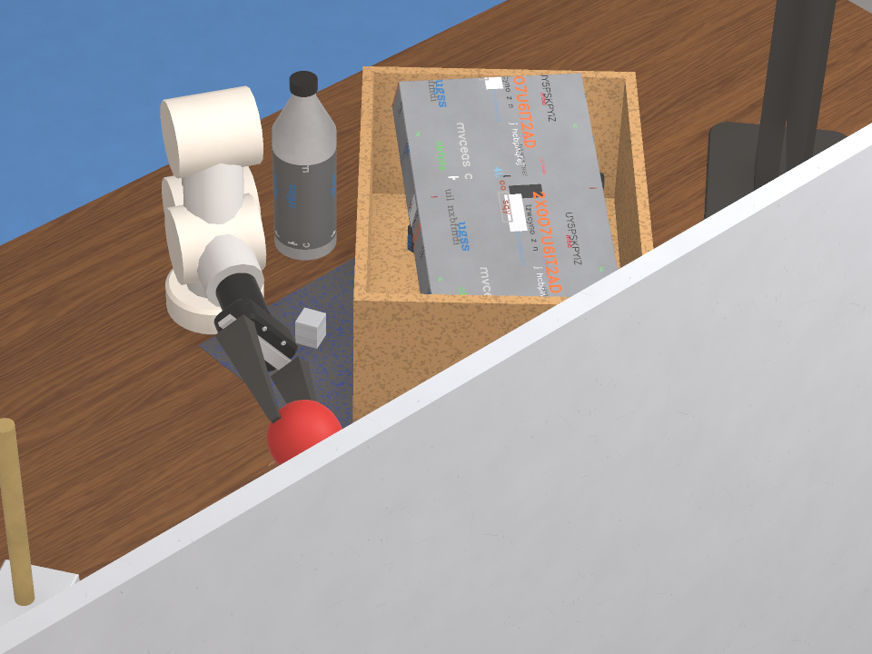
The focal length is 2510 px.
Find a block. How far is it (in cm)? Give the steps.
Position in the image: (311, 328)
Opposite edges: (305, 345), (315, 310)
Size in pixels = √((315 − 305)² + (345 − 310)²) = 36 px
Real size ≈ 3.9 cm
Distance = focal length × real size / size in pixels = 2510 × 3.9 / 36 = 271.9 cm
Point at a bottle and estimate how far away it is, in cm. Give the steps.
Position in the image: (304, 173)
Opposite edges: (272, 165), (335, 164)
Size in pixels = √((335 − 272)² + (165 − 164)²) = 63 px
Real size ≈ 6.8 cm
Distance = focal length × real size / size in pixels = 2510 × 6.8 / 63 = 270.9 cm
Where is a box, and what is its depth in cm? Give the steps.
Position in the image: (502, 185)
Opposite edges: (406, 201), (599, 172)
Size in pixels = √((599 − 406)² + (201 − 172)²) = 195 px
Real size ≈ 20.6 cm
Distance = focal length × real size / size in pixels = 2510 × 20.6 / 195 = 265.2 cm
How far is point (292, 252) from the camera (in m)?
2.766
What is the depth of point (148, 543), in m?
1.685
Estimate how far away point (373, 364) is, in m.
2.509
